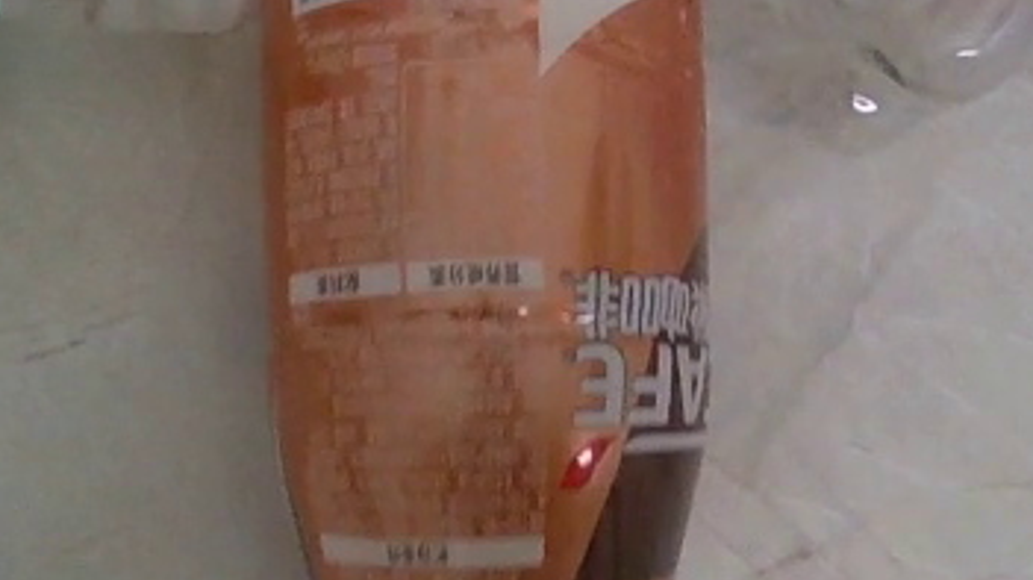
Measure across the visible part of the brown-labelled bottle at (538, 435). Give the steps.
True size ≈ 5.2 cm
Endpoints: (279, 442), (705, 432)
Size in pixels = sqrt((705 - 279)^2 + (442 - 432)^2) = 426 px
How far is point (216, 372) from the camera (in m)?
0.17
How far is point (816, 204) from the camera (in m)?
0.22
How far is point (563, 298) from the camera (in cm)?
12.9
